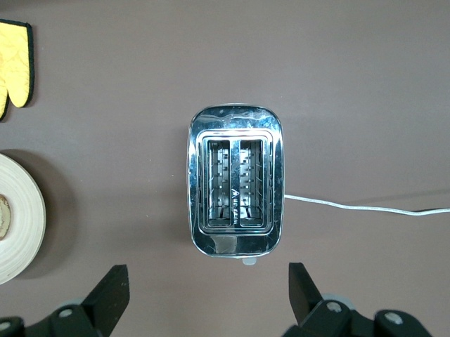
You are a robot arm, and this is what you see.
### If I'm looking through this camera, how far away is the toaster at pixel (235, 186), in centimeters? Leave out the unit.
43.8

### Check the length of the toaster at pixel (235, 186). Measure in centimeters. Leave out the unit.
24.6

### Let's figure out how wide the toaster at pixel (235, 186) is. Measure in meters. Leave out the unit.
0.154

